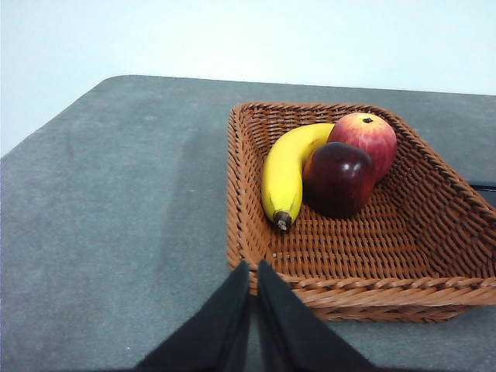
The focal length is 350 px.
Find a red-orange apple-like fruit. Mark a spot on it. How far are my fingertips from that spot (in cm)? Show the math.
Where the fingertips would meet: at (256, 270), depth ≈ 12.3 cm
Red-orange apple-like fruit: at (338, 170), depth ≈ 29.8 cm
Forward = object depth - fingertip depth = 29.8 - 12.3 = 17.5 cm
Right of the fingertips ≈ 7.0 cm
Down from the fingertips ≈ -4.3 cm
Straight-line distance = sqrt(forward^2 + right^2 + down^2) = sqrt(17.5^2 + 7.0^2 + (-4.3)^2) = 19.3 cm
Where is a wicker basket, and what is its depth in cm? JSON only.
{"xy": [412, 259], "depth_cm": 28.6}
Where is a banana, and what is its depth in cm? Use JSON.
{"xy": [287, 158], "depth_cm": 33.2}
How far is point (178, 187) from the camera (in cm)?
37.7
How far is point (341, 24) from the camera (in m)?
0.65
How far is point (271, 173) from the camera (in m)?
0.31
